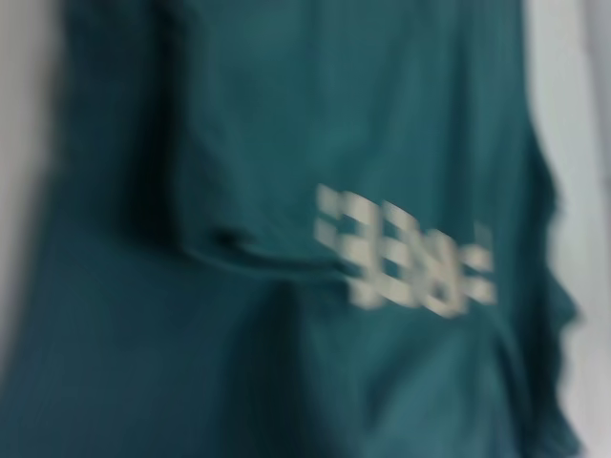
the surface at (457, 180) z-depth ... 37.0 cm
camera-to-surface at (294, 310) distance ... 22.8 cm
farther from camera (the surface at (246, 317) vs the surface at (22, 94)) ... the surface at (246, 317)
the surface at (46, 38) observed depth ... 16.8 cm
